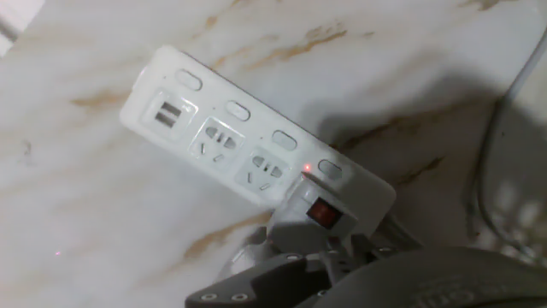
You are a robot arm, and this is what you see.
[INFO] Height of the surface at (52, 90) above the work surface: 0 inches
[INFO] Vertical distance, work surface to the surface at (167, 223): 0 inches
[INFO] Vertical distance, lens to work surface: 13 inches
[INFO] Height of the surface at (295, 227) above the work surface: 4 inches
